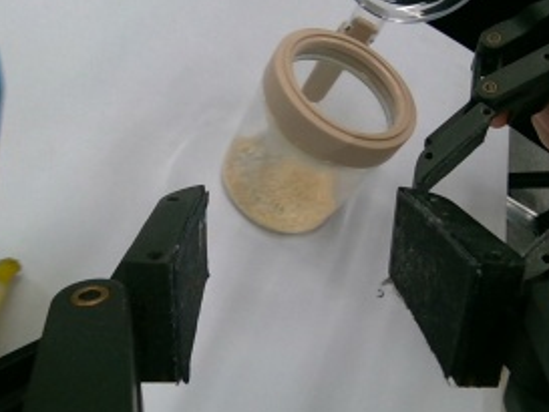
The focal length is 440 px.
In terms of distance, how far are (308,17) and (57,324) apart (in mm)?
392

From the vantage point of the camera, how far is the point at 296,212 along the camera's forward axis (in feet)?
0.848

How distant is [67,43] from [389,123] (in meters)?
0.214

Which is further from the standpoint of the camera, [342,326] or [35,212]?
[342,326]

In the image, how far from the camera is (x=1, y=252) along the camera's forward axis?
0.678ft

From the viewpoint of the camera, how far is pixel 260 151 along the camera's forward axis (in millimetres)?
235

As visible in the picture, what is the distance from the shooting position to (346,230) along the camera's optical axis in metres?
0.297

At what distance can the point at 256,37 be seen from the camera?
1.181ft

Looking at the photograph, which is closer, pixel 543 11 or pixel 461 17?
pixel 543 11

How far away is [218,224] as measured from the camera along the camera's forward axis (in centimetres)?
26.1

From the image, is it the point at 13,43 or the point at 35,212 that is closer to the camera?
the point at 35,212

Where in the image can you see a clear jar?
(318, 145)

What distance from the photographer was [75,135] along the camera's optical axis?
9.99 inches

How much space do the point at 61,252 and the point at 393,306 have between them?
19.9 cm

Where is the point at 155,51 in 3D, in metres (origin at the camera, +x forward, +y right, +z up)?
(0.311, -0.085, 0.111)

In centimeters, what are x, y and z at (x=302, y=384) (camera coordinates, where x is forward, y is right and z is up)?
(23.2, 1.5, -9.6)

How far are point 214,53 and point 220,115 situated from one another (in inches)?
2.40

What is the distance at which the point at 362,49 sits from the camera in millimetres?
241
